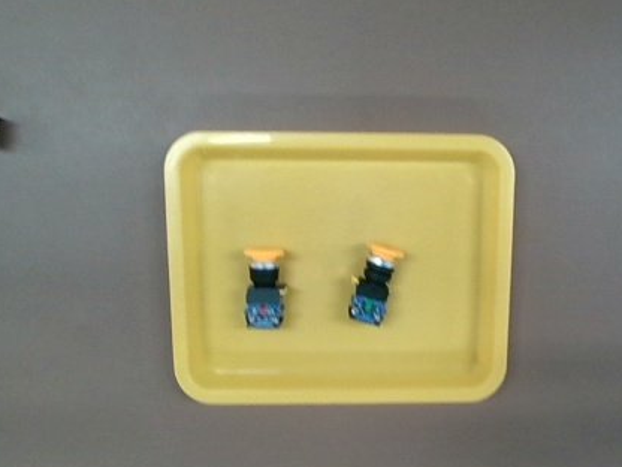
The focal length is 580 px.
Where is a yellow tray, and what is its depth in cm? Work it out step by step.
Location: (317, 196)
Edge pixels: (169, 267), (509, 267)
Span in the image = 509 - 169 = 340 px
True span ≈ 33.3 cm
Distance = focal length * true span / span in the image = 580 * 33.3 / 340 = 56.8 cm
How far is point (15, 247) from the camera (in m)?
0.576
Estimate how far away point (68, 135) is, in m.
0.560
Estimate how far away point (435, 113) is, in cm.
57.1
